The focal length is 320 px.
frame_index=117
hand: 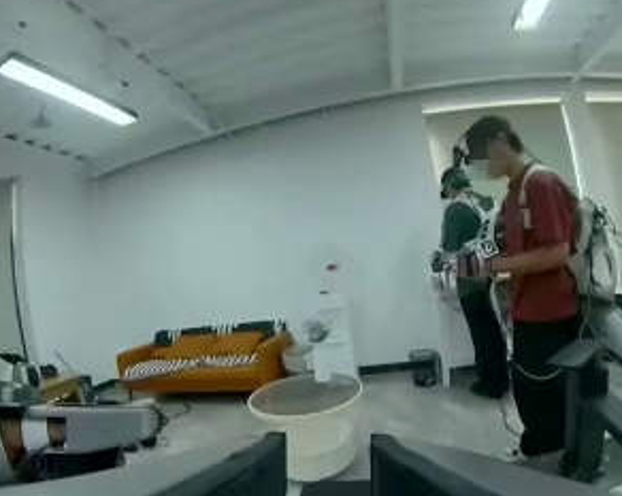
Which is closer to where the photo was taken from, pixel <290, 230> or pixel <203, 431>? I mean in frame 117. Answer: Of pixel <290, 230> and pixel <203, 431>, the lower depth value goes to pixel <203, 431>.
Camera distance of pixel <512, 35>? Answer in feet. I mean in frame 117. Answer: The estimated depth of pixel <512, 35> from the camera is 7.5 feet.
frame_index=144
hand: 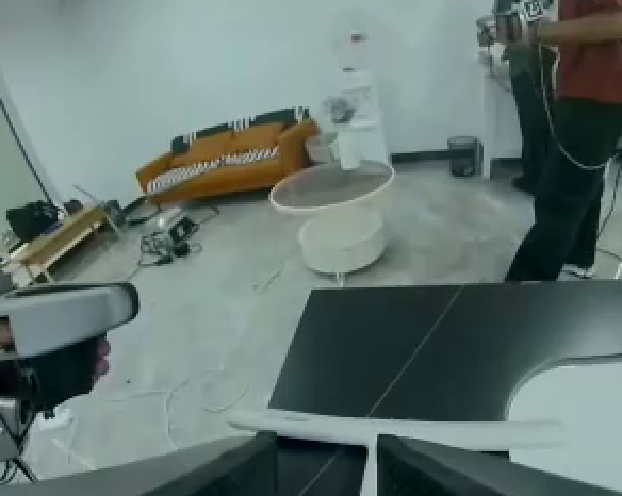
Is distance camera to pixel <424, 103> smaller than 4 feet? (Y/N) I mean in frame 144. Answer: N.
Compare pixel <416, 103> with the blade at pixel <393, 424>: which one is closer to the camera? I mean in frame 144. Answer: Looking at pixel <416, 103> and the blade at pixel <393, 424>, the camera sits closer to the blade at pixel <393, 424>.
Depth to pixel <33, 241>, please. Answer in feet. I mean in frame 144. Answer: Relative to the camera, pixel <33, 241> sits at a depth of 8.2 feet.
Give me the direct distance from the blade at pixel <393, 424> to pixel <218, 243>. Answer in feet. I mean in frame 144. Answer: The actual distance between the blade at pixel <393, 424> and pixel <218, 243> is close to 7.4 feet.
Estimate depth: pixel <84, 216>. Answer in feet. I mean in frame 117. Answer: From where the picture was taken, pixel <84, 216> is about 11.8 feet away.
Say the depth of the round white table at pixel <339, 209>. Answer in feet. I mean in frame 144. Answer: The distance between the lens and the round white table at pixel <339, 209> is 4.2 feet.
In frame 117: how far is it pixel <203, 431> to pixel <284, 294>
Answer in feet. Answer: From pixel <203, 431> to pixel <284, 294> it is 4.9 feet.
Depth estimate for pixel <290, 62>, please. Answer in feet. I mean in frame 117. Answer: From the lens, pixel <290, 62> is about 8.6 feet away.
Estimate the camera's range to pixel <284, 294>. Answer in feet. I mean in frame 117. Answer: The z-distance from the camera to pixel <284, 294> is 10.4 feet.
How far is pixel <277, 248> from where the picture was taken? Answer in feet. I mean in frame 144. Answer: The camera depth at pixel <277, 248> is 6.8 feet.
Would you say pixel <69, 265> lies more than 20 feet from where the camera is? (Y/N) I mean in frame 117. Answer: N.
